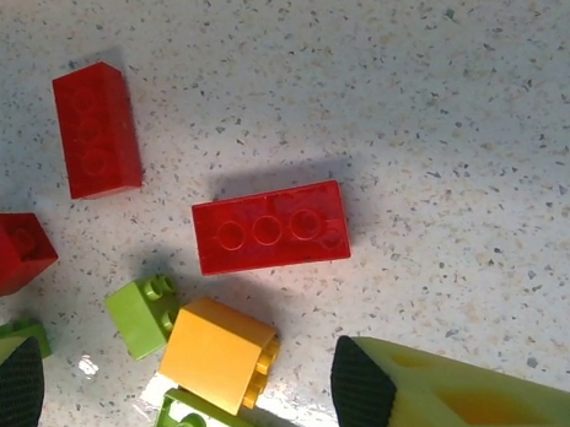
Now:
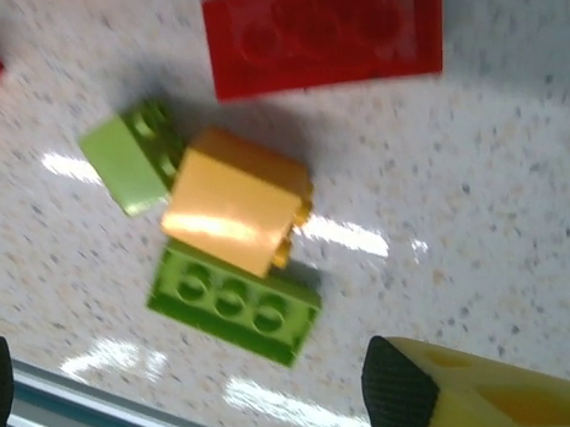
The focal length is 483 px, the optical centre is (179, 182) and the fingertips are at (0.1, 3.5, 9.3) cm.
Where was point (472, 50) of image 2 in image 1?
[384, 245]
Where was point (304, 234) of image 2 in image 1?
[279, 389]
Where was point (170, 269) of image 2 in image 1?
[169, 417]
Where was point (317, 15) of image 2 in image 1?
[268, 218]
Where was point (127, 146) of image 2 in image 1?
[138, 306]
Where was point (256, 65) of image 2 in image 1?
[229, 250]
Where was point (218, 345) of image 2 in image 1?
out of view
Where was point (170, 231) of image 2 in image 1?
[167, 376]
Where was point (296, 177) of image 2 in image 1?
[263, 334]
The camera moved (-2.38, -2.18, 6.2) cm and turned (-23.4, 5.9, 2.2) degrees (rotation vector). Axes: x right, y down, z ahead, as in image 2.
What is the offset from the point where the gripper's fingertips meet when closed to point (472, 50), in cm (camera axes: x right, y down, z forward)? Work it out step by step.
Same point in image 1: (384, 245)
Lens distortion: small
Without the rotation = (384, 245) rotated by (23.4, -5.9, -2.2) degrees = (331, 38)
Shift in x = 331 - 472 = -141 px
Pixels from centre = 331 - 179 = 152 px
Depth = (focal length × move right - pixels from centre × move ahead) / shift = (483 × (-2.38) - 152 × 6.2) / (-141) = (-1149.54 - 942.4) / (-141) = -2091.94 / (-141) = 14.8 cm
Right of the camera = (x - centre x) × depth / focal length = (472 - 179) × 14.8 / 483 = 9.0 cm
Down from the camera = (y - centre y) × depth / focal length = (50 - 182) × 14.8 / 483 = -4.0 cm
Offset = (right, down, depth) - fingertips = (9.0, -4.0, 14.8) - (0.1, 3.5, 9.3) = (8.9, -7.5, 5.5) cm
Between the fingers? no
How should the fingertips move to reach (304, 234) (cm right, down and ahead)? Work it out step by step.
Same point in image 1: (279, 389)
Lens distortion: small
Without the rotation = (279, 389) rotated by (23.4, -5.9, -2.2) degrees = (225, 176)
Shift in x = 225 - 304 = -79 px
Pixels from centre = 225 - 179 = 46 px
Depth = (focal length × move right - pixels from centre × move ahead) / shift = (483 × (-2.38) - 46 × 6.2) / (-79) = (-1149.54 - 285.2) / (-79) = -1434.74 / (-79) = 18.2 cm
Right of the camera = (x - centre x) × depth / focal length = (304 - 179) × 18.2 / 483 = 4.7 cm
Down from the camera = (y - centre y) × depth / focal length = (234 - 182) × 18.2 / 483 = 2.0 cm
Offset = (right, down, depth) - fingertips = (4.7, 2.0, 18.2) - (0.1, 3.5, 9.3) = (4.6, -1.5, 8.9) cm
Between the fingers? no
